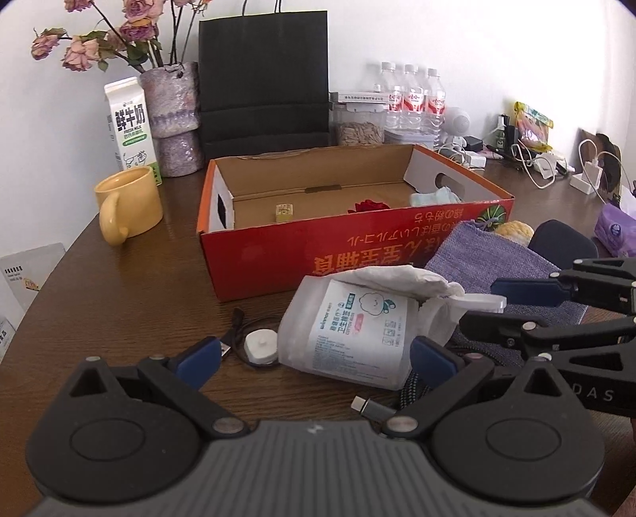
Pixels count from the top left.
What's the camera depth reading for the spot at pixel (151, 115)? In mm, please. Return JSON.
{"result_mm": 462}
Is the yellow mug near (131, 203) located more distant from the camera compared to the USB plug near (369, 407)? Return JSON.
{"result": true}
What's the spatial distance between the USB plug near (369, 407) and the round white brush near (262, 346)? In mm, please. Return JSON.
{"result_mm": 88}
Distance of the open red cardboard box near (278, 254) from the lens? In mm, please. Return JSON.
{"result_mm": 235}
Between the white cloth near (401, 278) and the yellow mug near (131, 203), what's the distance? In mm, please. Return JSON.
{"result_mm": 348}
Depth estimate for the round white brush near (262, 346), please. In mm, please. Return JSON.
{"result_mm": 204}
Now determine: the spot at pixel (444, 122) or the white cloth near (401, 278), which is farther from the camera? Return JSON.
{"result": "spot at pixel (444, 122)"}
Which is farther out, the spot at pixel (476, 127) or the spot at pixel (144, 122)? Return JSON.
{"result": "spot at pixel (476, 127)"}
